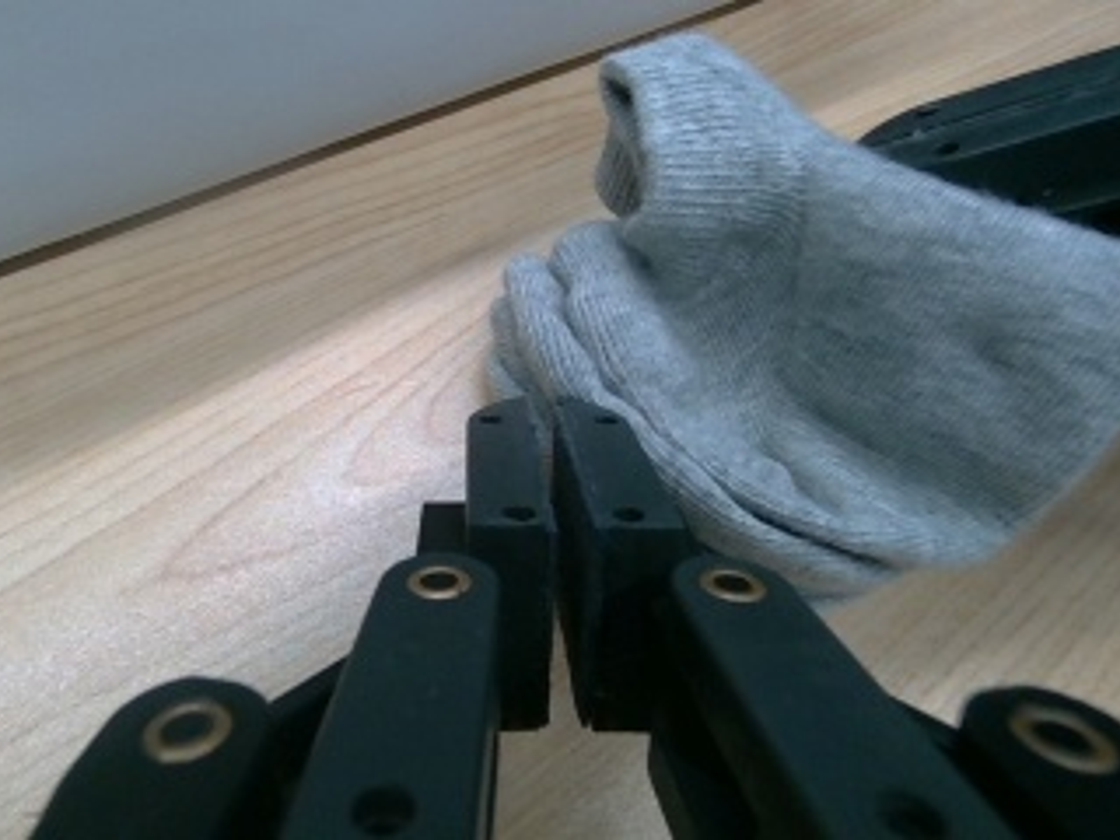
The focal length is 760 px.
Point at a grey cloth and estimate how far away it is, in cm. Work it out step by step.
Pixel: (880, 348)
Opposite edges: (576, 231), (1083, 470)
Span in pixels = sqrt((1083 - 576)^2 + (470 - 231)^2) = 561 px
Physical span ≈ 6.5 cm
Distance from the camera = focal length * physical span / span in pixels = 760 * 6.5 / 561 = 8.8 cm
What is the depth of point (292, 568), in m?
0.12
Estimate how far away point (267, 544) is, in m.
0.12
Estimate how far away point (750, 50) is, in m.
0.21
